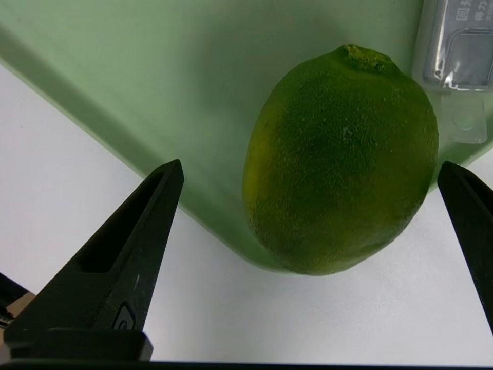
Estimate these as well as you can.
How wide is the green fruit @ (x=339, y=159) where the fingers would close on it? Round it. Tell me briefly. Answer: The green fruit @ (x=339, y=159) measures 7cm across.
